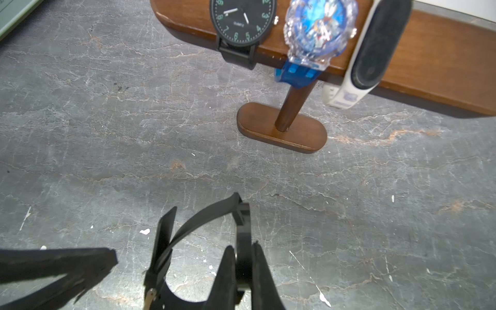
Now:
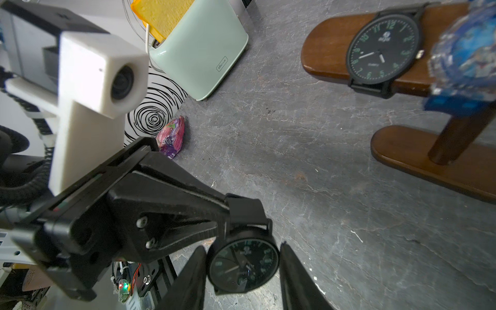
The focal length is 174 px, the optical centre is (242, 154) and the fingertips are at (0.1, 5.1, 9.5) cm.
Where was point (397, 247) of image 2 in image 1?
[267, 204]
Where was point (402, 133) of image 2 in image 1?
[257, 109]
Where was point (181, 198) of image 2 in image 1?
out of view
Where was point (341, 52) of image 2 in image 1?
[203, 4]
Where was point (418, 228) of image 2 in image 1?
[276, 183]
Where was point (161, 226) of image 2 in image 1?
out of view
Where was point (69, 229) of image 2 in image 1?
out of view
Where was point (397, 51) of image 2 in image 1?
[259, 13]
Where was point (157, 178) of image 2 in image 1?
out of view
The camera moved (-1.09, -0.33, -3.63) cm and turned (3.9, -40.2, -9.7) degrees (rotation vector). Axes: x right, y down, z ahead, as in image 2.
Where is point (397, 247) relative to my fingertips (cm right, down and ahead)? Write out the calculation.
Match in image 1: (267, 204)
Lens distortion: small
Without the rotation = (267, 204) rotated by (-3.9, 40.2, 9.7) degrees = (423, 264)
Shift in x = 423 - 397 = 26 px
Pixels from centre = 423 - 242 = 181 px
Depth = (focal length * move right - pixels from centre * move ahead) / shift = (174 * (-1.09) - 181 * (-3.63)) / 26 = (-189.66 - (-657.03)) / 26 = 467.37 / 26 = 18.0 cm
Right of the camera: about 16.1 cm
Down from the camera: about 9.0 cm
From the fingertips = (right, down, depth) - fingertips = (16.1, 9.0, 18.0) - (0.1, 5.1, 9.5) = (16.0, 3.9, 8.5) cm
Is that point where the fingertips would close? no
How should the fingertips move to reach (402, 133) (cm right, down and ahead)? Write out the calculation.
Match in image 1: (257, 109)
Lens distortion: small
Without the rotation = (257, 109) rotated by (-3.9, 40.2, 9.7) degrees = (426, 124)
Shift in x = 426 - 402 = 24 px
Pixels from centre = 426 - 242 = 184 px
Depth = (focal length * move right - pixels from centre * move ahead) / shift = (174 * (-1.09) - 184 * (-3.63)) / 24 = (-189.66 - (-667.92)) / 24 = 478.26 / 24 = 19.9 cm
Right of the camera: about 18.3 cm
Down from the camera: about -2.2 cm
From the fingertips = (right, down, depth) - fingertips = (18.3, -2.2, 19.9) - (0.1, 5.1, 9.5) = (18.2, -7.3, 10.4) cm
Is that point where the fingertips would close? no
